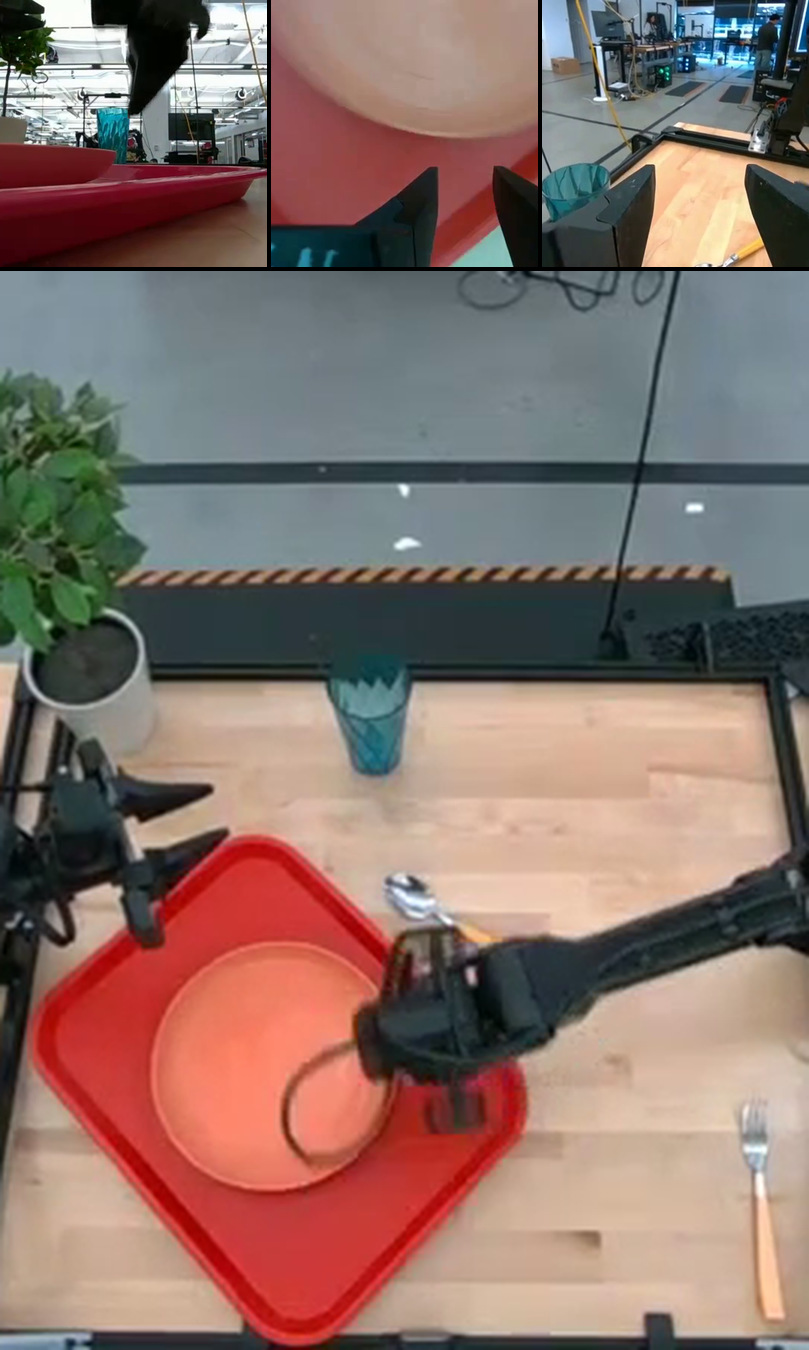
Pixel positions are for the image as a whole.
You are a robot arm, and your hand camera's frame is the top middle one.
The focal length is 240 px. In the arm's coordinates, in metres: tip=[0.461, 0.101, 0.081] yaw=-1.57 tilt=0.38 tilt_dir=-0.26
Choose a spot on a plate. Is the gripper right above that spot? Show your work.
Plate: at (440, 67)
Where the gripper would land: (444, 159)
Error right in the image ≈ -0.004 m
Error up in the image ≈ 0.070 m
Image right, in the arm's axes = (cos(yaw), sin(yaw)) = (cos(-1.57), sin(-1.57)) = (0.001, -1.000)
Image up, in the arm's axes = (-sin(yaw), cos(yaw)) = (1.000, 0.001)
Move = error right × image right + error up × image up = -0.004 × (0.001, -1.000) + 0.070 × (1.000, 0.001) = (0.070, 0.004) m
Goal = tip + move = (0.461, 0.101) + (0.070, 0.004) = (0.531, 0.105) m
Distance to move = √(0.070² + 0.004²) = 0.070 m
Lined up (within 0.02 m)? 0.070 ≥ 0.02, so no
